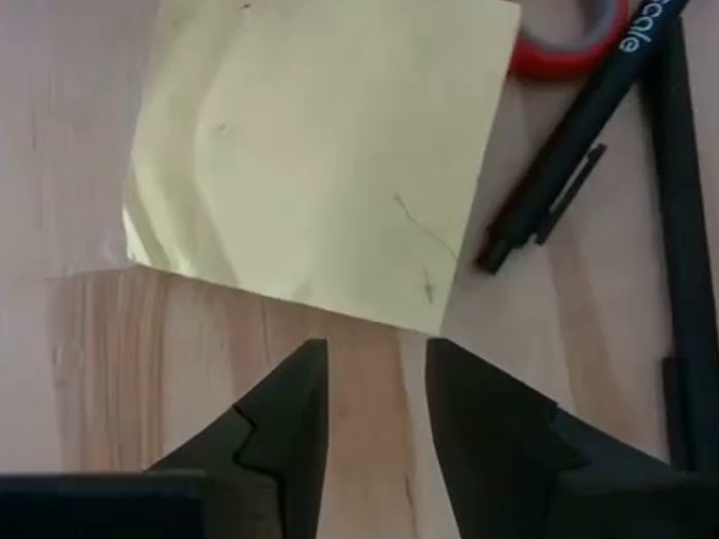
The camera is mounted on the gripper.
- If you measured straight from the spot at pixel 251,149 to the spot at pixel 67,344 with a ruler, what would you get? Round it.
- The direct distance between the spot at pixel 251,149 and the spot at pixel 67,344 works out to 7 cm.
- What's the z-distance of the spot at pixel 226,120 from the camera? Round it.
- The spot at pixel 226,120 sits 12 cm from the camera.
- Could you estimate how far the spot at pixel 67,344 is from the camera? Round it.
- The depth of the spot at pixel 67,344 is 13 cm.
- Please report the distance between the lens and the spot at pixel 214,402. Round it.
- The spot at pixel 214,402 lies at roughly 13 cm from the camera.
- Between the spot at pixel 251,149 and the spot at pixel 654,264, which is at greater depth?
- Of the spot at pixel 251,149 and the spot at pixel 654,264, the one sitting further away is the spot at pixel 654,264.
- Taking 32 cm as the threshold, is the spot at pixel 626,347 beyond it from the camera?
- No.
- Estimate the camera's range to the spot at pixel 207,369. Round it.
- Measured from the camera, the spot at pixel 207,369 is 13 cm away.
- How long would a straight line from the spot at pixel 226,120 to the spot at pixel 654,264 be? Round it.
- The real-world distance between the spot at pixel 226,120 and the spot at pixel 654,264 is approximately 12 cm.
